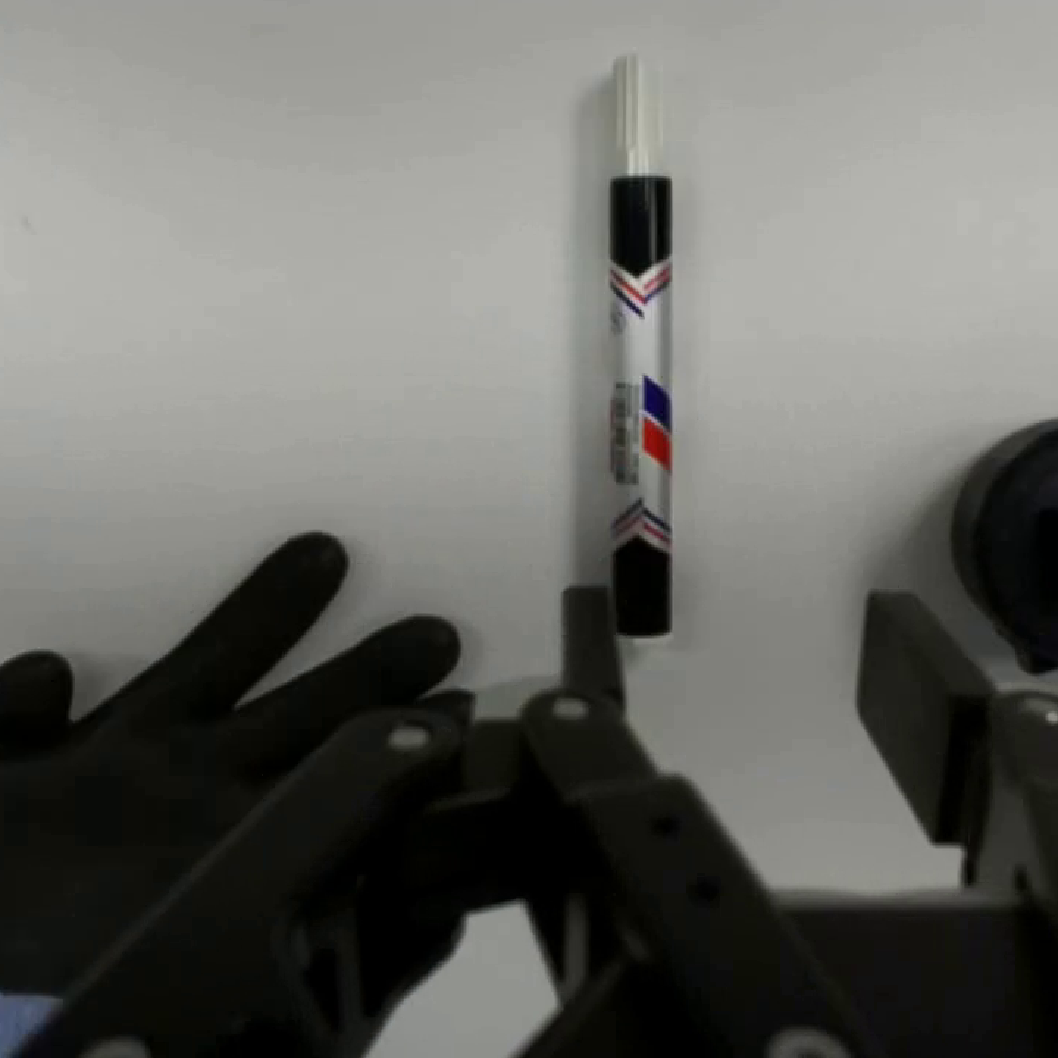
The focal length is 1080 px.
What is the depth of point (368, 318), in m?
0.276
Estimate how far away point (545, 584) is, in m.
0.287
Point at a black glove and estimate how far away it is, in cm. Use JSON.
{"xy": [84, 805], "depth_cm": 27.7}
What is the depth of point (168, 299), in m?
0.278
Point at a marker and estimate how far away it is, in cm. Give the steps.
Pixel: (639, 188)
Endpoints: (641, 68), (641, 638)
Size in the image = 638 − 68 = 570 px
Real size ≈ 14.0 cm
Distance = focal length × real size ÷ size in the image = 1080 × 14.0 ÷ 570 = 26.5 cm
